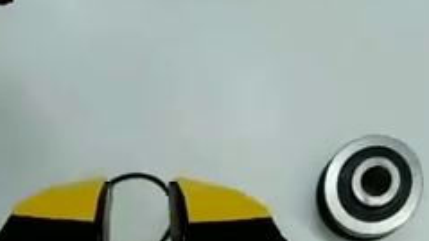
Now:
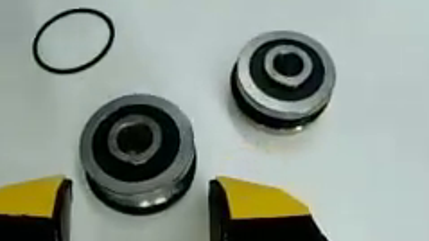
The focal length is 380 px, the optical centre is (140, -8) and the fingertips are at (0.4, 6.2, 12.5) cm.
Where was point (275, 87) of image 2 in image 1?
[363, 209]
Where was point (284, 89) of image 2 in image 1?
[372, 208]
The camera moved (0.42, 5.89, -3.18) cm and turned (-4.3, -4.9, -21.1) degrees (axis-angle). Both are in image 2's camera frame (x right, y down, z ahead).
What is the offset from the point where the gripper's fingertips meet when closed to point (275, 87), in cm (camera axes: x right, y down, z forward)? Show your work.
Same point in image 1: (363, 209)
Lens distortion: too large to triangulate
Depth ≈ 13.6 cm
Right of the camera ≈ 5.1 cm
Down from the camera ≈ 3.6 cm
Offset = (right, down, depth) - fingertips = (5.1, 3.6, 13.6) - (0.4, 6.2, 12.5) = (4.7, -2.6, 1.1) cm
Would the fingertips close on that exact spot? no
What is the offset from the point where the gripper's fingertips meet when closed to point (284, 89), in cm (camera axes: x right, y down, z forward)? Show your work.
Same point in image 1: (372, 208)
Lens distortion: too large to triangulate
Depth ≈ 13.4 cm
Right of the camera ≈ 5.4 cm
Down from the camera ≈ 3.6 cm
Offset = (right, down, depth) - fingertips = (5.4, 3.6, 13.4) - (0.4, 6.2, 12.5) = (5.0, -2.6, 0.9) cm
Would the fingertips close on that exact spot? no
